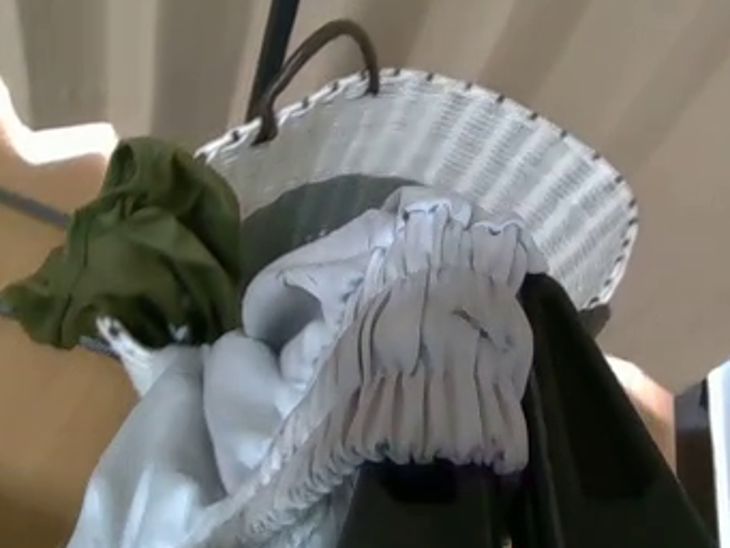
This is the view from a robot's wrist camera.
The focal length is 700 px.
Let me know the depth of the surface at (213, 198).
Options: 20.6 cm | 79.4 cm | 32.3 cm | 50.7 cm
50.7 cm

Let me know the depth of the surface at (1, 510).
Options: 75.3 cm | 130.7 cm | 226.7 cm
75.3 cm

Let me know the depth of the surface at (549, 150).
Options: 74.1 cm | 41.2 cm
74.1 cm

